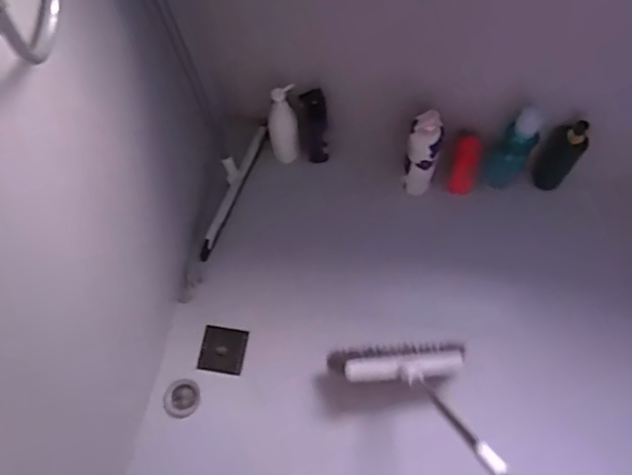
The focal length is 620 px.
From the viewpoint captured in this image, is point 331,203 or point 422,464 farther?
point 331,203

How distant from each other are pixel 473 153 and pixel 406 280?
1.239 feet

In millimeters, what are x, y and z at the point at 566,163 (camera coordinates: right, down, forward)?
(545, -161, 1339)

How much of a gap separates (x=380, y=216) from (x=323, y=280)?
0.723 ft

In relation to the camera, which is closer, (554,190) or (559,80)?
(554,190)

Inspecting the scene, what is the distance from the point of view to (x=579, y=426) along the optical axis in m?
1.495

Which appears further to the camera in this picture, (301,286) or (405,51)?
(405,51)

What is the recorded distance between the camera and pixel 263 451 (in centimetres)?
136.7

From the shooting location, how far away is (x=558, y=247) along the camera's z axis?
4.812 feet

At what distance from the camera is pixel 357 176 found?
5.144 feet

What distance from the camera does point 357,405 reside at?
139.4 cm

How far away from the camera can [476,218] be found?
152.3 centimetres

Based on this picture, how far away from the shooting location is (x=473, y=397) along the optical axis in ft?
5.115

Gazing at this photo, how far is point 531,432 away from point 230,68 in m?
1.191

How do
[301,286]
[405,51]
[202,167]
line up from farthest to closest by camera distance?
[405,51] > [301,286] > [202,167]

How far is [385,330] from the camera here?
1563 millimetres

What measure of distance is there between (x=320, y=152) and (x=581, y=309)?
73.1 cm

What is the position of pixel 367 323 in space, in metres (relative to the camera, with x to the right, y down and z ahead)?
(0.130, 0.217, 1.559)

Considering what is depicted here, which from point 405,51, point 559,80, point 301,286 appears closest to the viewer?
point 301,286

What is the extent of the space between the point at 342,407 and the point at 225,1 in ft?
3.373

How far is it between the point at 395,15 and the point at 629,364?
3.787 ft

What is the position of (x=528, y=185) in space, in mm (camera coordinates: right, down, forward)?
(501, -121, 1454)

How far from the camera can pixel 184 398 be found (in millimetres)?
1332
